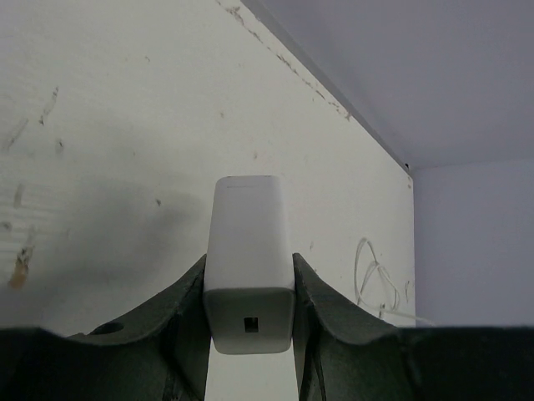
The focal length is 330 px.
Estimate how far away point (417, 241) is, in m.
0.82
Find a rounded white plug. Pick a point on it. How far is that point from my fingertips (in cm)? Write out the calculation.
Where the fingertips would meet: pixel (254, 257), depth ≈ 14.8 cm
Rounded white plug: pixel (249, 234), depth ≈ 11.5 cm
Forward = object depth - fingertip depth = 11.5 - 14.8 = -3.3 cm
Right of the fingertips ≈ 0.0 cm
Down from the fingertips ≈ -1.3 cm
Total distance = √(forward² + right² + down²) = √((-3.3)² + 0.0² + (-1.3)²) = 3.5 cm
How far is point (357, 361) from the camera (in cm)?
4.7
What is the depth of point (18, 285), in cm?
12.2
